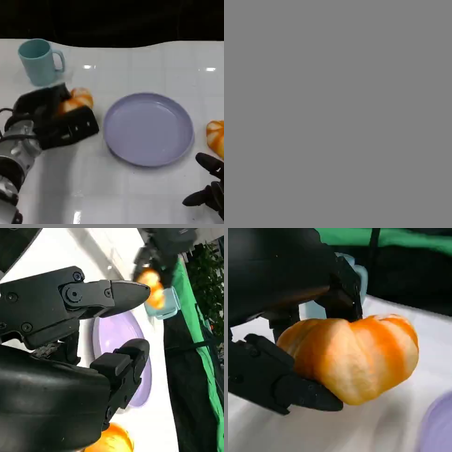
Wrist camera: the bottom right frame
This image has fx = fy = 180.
what's the real distance the spot at column 424, row 396 to the spot at column 442, row 346
Best guess: 10.9 centimetres.
Find which of the spot at column 424, row 396 and the spot at column 425, row 336 lies farther from the camera.
The spot at column 425, row 336 sits farther back.
Compute the depth of the spot at column 417, row 366 in camera coordinates.
Its depth is about 23.2 centimetres.
Let me check the distance from the spot at column 442, row 346 to the spot at column 236, row 407.
About 27.2 centimetres apart.
Under 40 centimetres from the camera, the spot at column 420, row 370? (yes/no)
yes
Which object, the spot at column 236, row 407 or the spot at column 442, row 346, has more distance to the camera?
The spot at column 442, row 346 lies farther out.
Camera distance of the spot at column 442, row 346?
Roughly 27.0 centimetres.
Measure the straight-line distance from the spot at column 420, row 370 to the spot at column 417, row 366.
About 0.8 centimetres.
